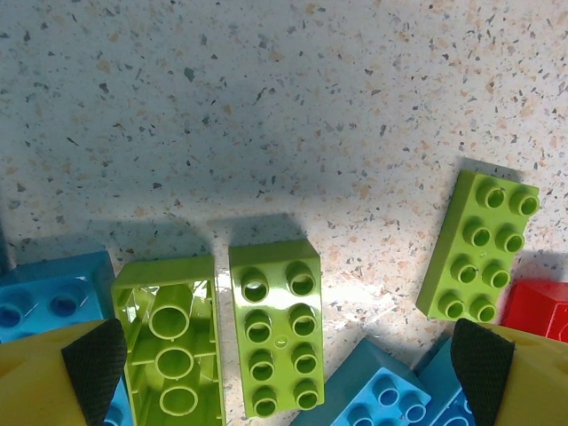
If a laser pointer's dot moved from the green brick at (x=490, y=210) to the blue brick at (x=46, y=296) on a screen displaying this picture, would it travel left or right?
left

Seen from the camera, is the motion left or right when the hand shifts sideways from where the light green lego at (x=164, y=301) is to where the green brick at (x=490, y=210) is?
right

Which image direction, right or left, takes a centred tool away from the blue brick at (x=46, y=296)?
right

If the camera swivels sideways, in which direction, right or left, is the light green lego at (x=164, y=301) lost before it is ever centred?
right

